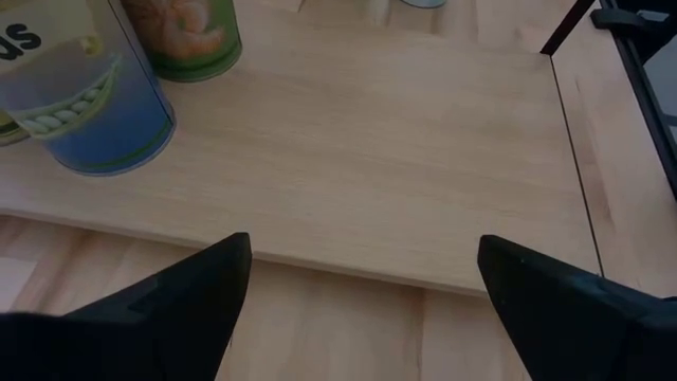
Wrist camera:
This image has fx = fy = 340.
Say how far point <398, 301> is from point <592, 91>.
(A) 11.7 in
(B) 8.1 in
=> (A)
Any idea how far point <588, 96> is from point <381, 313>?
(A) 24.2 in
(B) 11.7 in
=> (B)
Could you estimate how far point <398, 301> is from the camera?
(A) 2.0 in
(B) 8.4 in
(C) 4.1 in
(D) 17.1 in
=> (B)
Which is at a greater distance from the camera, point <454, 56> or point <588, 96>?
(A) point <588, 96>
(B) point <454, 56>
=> (A)
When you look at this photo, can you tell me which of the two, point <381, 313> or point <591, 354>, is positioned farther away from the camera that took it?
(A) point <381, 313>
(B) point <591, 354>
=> (A)
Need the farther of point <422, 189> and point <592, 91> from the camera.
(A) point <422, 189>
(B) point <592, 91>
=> (B)
